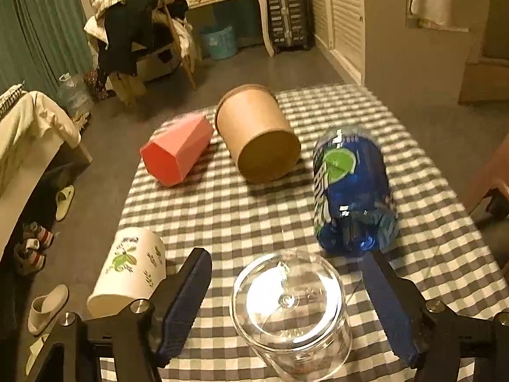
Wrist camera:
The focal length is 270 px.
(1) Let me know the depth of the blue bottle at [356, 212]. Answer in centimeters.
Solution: 18.8
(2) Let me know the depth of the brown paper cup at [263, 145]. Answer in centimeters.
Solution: 27.4
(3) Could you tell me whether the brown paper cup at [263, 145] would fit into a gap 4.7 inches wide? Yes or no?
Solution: yes
